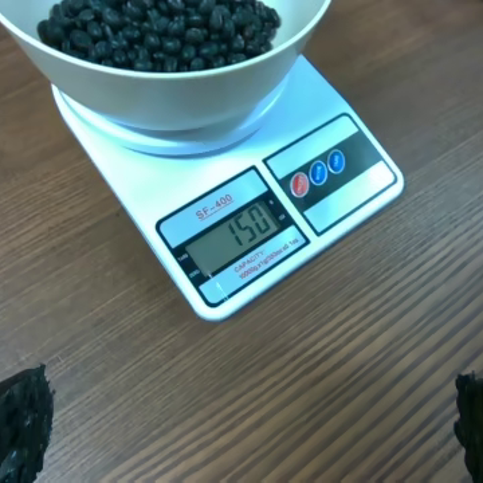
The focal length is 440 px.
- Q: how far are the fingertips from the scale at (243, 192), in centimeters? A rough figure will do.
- The separation between the fingertips and the scale at (243, 192) measures 16cm.
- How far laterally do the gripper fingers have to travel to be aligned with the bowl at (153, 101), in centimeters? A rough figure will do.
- Seen from the wrist camera, the bowl at (153, 101) is offset from the fingertips by 5cm left.
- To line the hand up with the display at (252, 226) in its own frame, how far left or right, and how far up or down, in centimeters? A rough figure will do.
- In the gripper frame, pointing the fingers straight at the display at (252, 226) calls for a shift of 1cm left and 3cm down.
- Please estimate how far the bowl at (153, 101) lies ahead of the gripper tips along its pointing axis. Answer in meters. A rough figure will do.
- Only counting the approach direction, the bowl at (153, 101) is forward of the fingertip plane by 0.12m.
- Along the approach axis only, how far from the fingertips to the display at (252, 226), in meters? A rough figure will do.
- The axial distance from the jaws to the display at (252, 226) is 0.15m.
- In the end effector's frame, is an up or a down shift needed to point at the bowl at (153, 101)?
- In the gripper frame, the vertical direction toward the bowl at (153, 101) is up.
